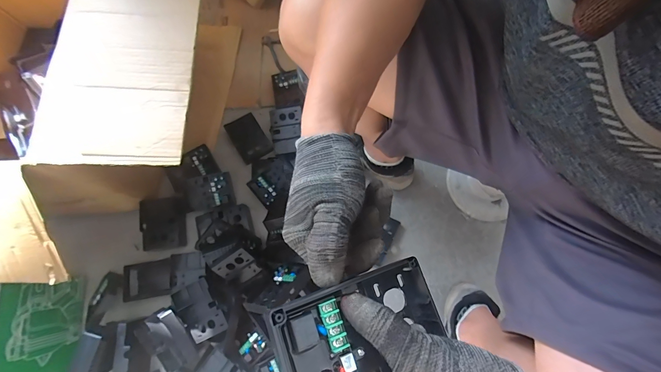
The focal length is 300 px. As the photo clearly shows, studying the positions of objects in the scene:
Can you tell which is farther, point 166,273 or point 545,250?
point 166,273

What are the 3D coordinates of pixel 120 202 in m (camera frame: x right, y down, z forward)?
(-0.488, 0.039, 0.701)

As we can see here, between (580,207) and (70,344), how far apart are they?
38.86 inches

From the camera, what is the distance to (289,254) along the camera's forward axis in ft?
2.162

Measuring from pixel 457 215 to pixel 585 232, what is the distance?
0.387 metres

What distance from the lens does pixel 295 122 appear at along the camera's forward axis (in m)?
0.788

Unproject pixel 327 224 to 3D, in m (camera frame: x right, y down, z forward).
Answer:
(-0.002, 0.027, 0.212)

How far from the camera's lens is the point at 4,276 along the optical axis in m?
0.537

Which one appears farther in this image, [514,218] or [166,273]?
[166,273]

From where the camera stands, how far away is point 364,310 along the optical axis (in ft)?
0.685

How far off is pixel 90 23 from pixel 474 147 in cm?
65.6

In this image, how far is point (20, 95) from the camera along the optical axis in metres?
0.811

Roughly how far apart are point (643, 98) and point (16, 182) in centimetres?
75.2

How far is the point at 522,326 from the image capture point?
0.384 m

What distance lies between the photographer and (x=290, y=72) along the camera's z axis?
840 mm

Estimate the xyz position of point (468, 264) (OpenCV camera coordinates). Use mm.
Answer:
(331, 189, 726)

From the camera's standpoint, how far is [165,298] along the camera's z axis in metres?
0.729

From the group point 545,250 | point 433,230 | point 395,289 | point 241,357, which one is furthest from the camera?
point 433,230

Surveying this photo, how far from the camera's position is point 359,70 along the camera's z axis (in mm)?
270

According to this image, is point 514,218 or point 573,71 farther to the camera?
point 514,218

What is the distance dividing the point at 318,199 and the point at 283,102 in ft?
2.245

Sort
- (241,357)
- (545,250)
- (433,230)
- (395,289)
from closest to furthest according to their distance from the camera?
(395,289) < (545,250) < (241,357) < (433,230)

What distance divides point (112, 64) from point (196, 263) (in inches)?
17.18
